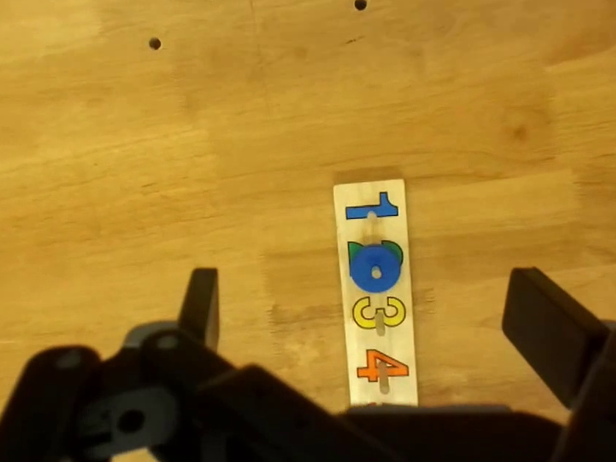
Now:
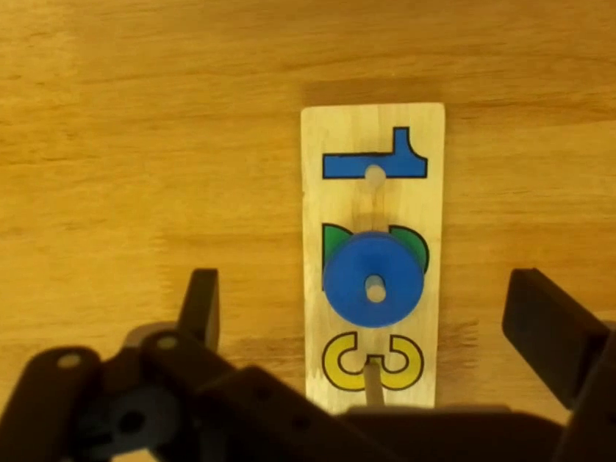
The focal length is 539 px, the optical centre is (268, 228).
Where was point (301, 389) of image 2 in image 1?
[342, 332]
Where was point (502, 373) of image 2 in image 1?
[449, 315]
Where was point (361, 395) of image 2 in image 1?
[373, 331]
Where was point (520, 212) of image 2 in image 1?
[448, 229]
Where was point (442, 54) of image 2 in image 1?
[401, 154]
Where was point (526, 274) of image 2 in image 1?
on the gripper
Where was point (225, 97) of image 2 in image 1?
[293, 181]
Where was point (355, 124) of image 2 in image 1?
[360, 191]
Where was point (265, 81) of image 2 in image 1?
[313, 172]
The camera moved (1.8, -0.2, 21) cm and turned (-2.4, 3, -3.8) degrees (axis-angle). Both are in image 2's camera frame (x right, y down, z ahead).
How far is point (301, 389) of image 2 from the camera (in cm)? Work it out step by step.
Match in image 1: (342, 332)
Lens distortion: small
Corrected for the turn = (342, 332) rotated by (2.4, -3, 3.8) degrees = (307, 312)
Shift in y = 312 - 389 = -77 px
Pixels from centre = 312 - 228 = 84 px
Depth = (focal length * move down - pixels from centre * move ahead) / shift = (539 * (-0.2) - 84 * 21) / (-77) = (-107.8 - 1764) / (-77) = -1871.8 / (-77) = 24.3 cm
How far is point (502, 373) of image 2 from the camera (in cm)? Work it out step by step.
Match in image 1: (449, 315)
Lens distortion: small
Corrected for the turn = (449, 315) rotated by (2.4, -3, 3.8) degrees = (412, 301)
Shift in x = 412 - 502 = -90 px
Pixels from centre = 412 - 268 = 144 px
Depth = (focal length * move right - pixels from centre * move ahead) / shift = (539 * 1.8 - 144 * 21) / (-90) = (970.2 - 3024) / (-90) = -2053.8 / (-90) = 22.8 cm
